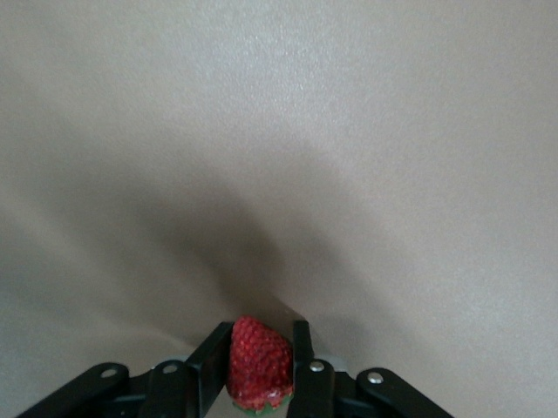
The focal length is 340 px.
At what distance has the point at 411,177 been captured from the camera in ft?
0.47

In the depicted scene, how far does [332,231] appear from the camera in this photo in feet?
0.48

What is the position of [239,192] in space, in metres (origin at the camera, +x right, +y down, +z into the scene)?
(-0.018, -0.009, 0.140)

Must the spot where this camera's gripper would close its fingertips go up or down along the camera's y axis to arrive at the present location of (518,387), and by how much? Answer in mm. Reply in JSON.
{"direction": "down", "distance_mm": 24}

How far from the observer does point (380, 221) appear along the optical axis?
14.6 cm

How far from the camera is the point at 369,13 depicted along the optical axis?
0.13 meters

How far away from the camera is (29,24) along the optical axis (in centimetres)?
12.3

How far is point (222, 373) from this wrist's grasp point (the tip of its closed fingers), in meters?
0.03

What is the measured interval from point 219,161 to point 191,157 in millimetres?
11

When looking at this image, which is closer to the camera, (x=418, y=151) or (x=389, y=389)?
(x=389, y=389)

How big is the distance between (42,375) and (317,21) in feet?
0.63

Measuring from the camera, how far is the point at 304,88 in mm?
133

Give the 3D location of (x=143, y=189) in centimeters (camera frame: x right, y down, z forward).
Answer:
(-5.6, -1.0, 13.7)

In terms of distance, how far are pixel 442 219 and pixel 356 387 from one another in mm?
80

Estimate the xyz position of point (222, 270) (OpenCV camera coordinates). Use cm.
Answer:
(-2.5, 2.5, 14.6)

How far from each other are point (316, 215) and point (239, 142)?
4.4 cm

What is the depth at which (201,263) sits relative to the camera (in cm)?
14.5

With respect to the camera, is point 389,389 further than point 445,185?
No

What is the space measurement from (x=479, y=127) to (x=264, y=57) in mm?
93

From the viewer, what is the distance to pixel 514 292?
0.512ft

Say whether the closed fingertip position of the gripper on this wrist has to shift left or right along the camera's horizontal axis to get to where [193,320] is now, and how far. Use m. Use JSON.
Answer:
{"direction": "left", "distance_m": 0.029}

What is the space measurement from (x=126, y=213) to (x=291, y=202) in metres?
0.07

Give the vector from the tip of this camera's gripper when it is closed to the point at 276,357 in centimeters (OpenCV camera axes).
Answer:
(0.8, -0.2, -2.4)

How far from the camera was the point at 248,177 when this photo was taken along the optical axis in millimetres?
139
